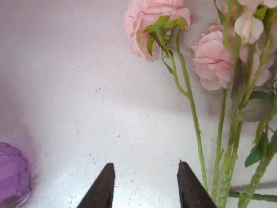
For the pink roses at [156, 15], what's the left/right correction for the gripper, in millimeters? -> I'd say 12 millimeters right.
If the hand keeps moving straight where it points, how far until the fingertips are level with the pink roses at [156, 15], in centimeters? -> Estimated 10.2 centimeters.
